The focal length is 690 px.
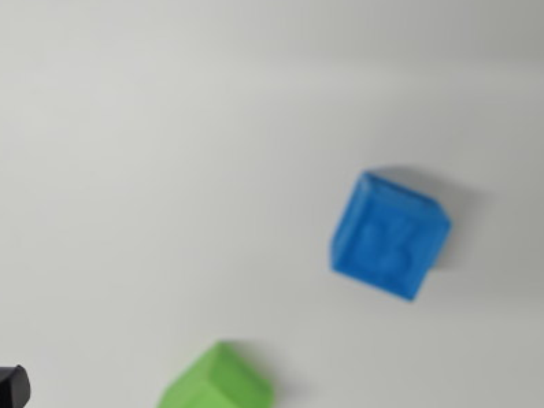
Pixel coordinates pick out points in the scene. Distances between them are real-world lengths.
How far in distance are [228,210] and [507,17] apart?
210 millimetres

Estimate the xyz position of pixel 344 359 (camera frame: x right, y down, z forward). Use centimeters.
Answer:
(5.0, 10.6, 47.0)

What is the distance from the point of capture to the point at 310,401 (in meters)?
0.480

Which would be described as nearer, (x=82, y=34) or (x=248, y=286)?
(x=82, y=34)

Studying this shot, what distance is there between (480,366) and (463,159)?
0.144 m

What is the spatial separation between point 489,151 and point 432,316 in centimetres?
11.7

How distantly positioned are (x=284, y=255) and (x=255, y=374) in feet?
0.287

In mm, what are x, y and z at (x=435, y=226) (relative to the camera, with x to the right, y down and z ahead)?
(93, 13, 392)

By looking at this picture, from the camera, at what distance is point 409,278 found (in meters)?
0.400

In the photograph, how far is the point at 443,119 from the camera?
0.428 meters

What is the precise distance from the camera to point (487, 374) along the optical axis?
46.5 centimetres

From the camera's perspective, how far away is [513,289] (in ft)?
1.476

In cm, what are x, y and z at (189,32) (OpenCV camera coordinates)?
(-5.0, -10.5, 42.8)

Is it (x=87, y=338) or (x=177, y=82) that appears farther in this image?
(x=87, y=338)

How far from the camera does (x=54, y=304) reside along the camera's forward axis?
0.477 m

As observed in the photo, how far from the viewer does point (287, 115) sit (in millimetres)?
435

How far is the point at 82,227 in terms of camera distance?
463mm

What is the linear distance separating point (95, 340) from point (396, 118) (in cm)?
25.0

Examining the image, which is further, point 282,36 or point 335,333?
point 335,333

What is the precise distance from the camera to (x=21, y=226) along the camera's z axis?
46.6 centimetres

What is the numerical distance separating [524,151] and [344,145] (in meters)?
0.113
